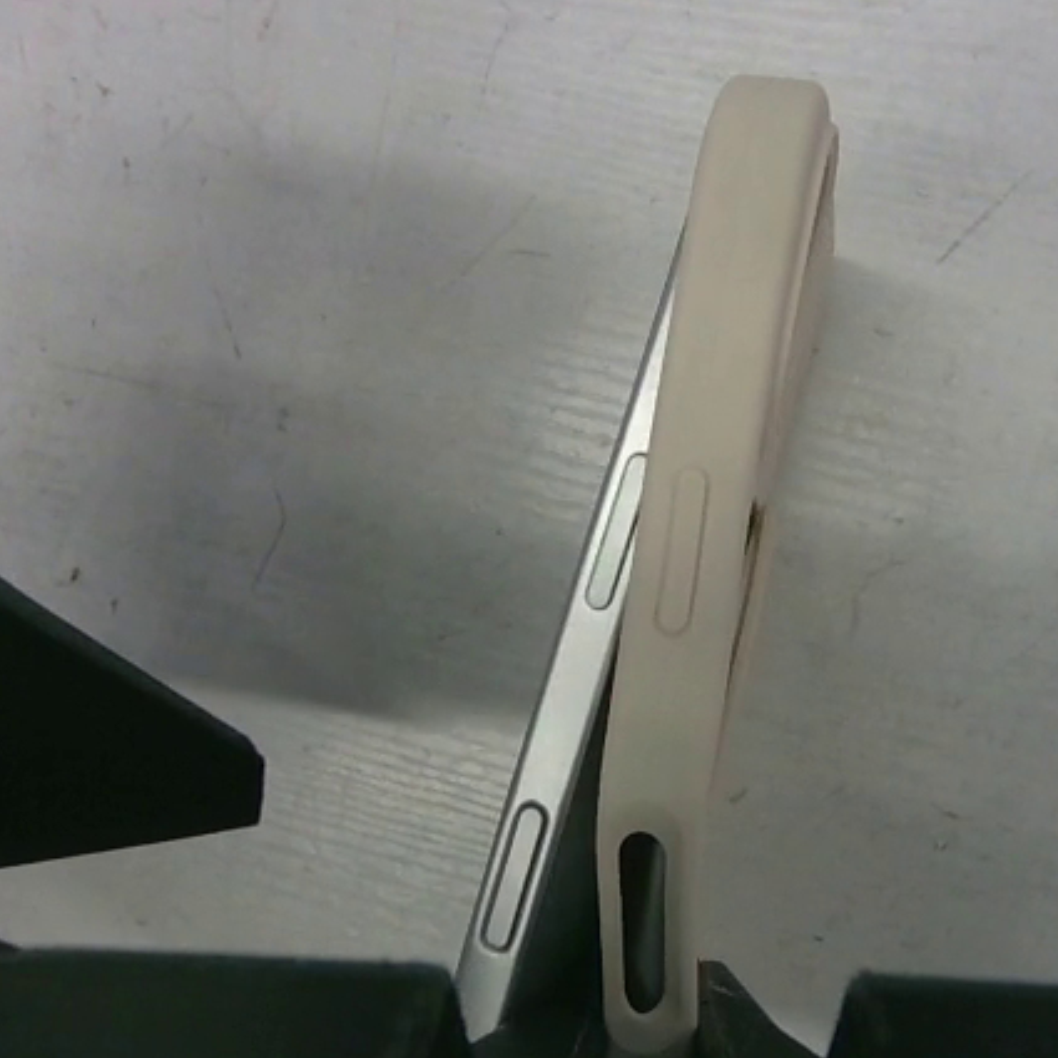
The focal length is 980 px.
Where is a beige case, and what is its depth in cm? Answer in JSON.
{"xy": [758, 237], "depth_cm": 8.9}
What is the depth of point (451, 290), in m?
0.169
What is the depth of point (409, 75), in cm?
16.4
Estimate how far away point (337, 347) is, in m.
0.174
